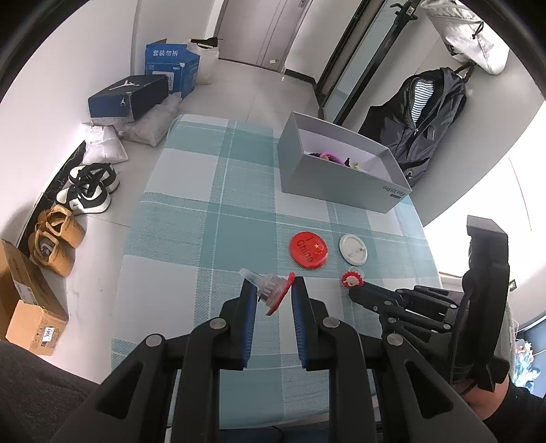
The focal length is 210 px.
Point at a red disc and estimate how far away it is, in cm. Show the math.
Location: (307, 248)
Edge pixels: (294, 235), (323, 264)
Size in the image = √((323 - 294)² + (264 - 235)²) = 41 px
Actual size ≈ 4.3 cm
Distance from the camera = focal length × actual size / size in the image = 210 × 4.3 / 41 = 22.0 cm
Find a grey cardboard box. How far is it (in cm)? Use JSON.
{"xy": [376, 188], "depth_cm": 25.1}
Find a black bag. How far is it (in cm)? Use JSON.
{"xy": [421, 126], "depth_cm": 39.2}
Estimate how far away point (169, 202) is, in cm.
19.8
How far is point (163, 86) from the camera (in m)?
0.74
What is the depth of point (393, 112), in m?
0.41
